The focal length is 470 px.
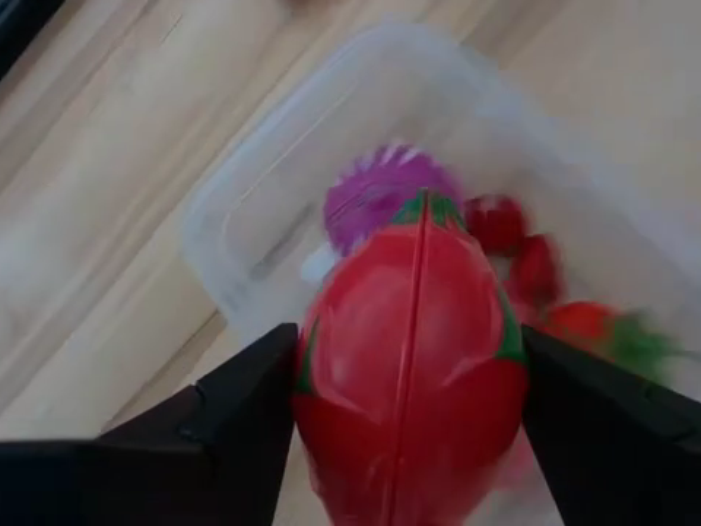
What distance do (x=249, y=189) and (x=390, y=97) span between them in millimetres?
84

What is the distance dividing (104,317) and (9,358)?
0.067 m

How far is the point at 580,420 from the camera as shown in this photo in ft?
0.249

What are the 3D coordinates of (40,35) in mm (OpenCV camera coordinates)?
(-207, -151, 318)

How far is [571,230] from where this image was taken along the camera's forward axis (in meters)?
0.190

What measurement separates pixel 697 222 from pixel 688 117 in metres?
0.044

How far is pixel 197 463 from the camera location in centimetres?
5.6

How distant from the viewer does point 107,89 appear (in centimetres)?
28.8

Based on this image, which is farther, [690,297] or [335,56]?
[335,56]

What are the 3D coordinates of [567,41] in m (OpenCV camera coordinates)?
(0.096, -0.098, 0.207)

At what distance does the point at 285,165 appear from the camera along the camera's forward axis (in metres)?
0.238

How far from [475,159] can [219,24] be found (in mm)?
171

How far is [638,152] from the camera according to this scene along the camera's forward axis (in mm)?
188

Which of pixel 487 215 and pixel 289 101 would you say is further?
pixel 289 101

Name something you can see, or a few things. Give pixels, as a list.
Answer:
- clear rectangular tupperware tub (504, 161)

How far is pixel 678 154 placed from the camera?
0.601 ft

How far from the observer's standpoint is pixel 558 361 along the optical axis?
84 millimetres

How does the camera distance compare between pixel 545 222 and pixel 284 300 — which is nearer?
pixel 545 222
